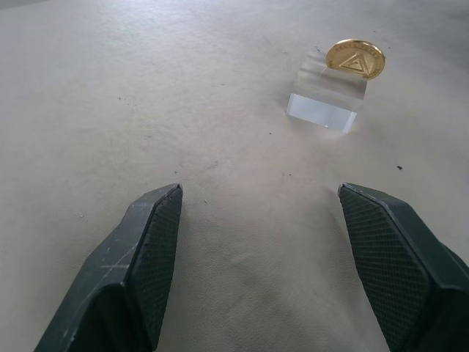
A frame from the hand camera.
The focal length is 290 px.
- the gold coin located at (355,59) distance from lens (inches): 4.9
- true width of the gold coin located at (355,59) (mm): 14
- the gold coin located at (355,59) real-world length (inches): 1.0
